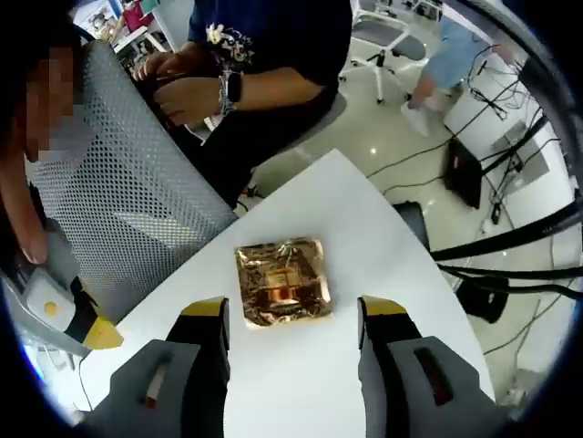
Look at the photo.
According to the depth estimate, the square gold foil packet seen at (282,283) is 4.9 in from the camera.
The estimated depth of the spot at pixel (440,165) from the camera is 36.2 in.
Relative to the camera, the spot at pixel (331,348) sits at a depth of 4.4 in.
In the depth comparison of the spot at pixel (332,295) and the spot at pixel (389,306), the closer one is the spot at pixel (389,306).
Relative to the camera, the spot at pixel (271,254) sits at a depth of 5.2 in.
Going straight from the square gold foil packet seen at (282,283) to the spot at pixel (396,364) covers 3.6 in.
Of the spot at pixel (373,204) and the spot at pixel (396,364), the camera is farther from the spot at pixel (373,204).
